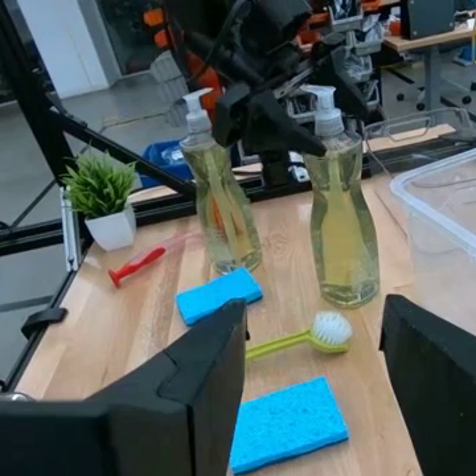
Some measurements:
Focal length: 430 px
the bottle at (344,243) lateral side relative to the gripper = Right.
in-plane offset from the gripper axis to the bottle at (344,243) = 7 centimeters right, 11 centimeters down.
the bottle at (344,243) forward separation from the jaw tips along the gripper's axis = 34 centimeters.
